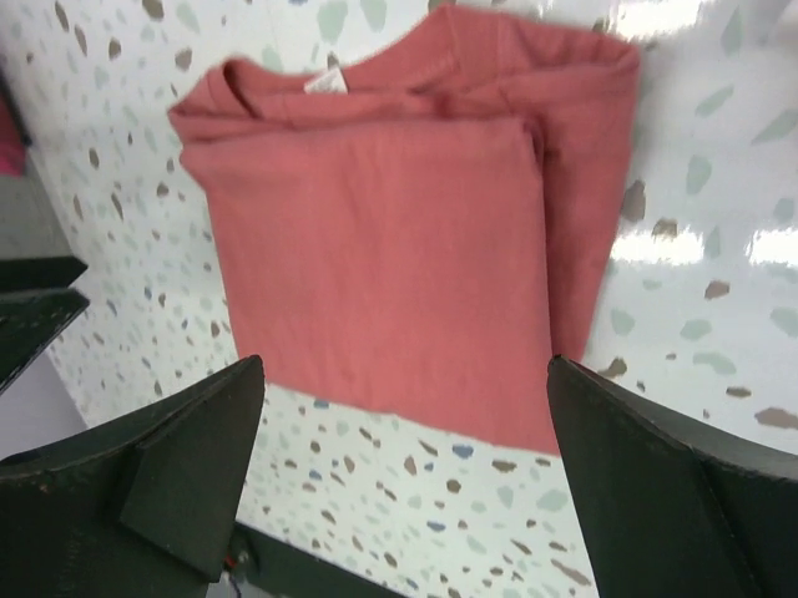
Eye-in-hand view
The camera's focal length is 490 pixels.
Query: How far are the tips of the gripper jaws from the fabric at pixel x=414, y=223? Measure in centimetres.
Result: I estimate 13 centimetres.
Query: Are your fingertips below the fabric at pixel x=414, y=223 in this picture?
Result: Yes.
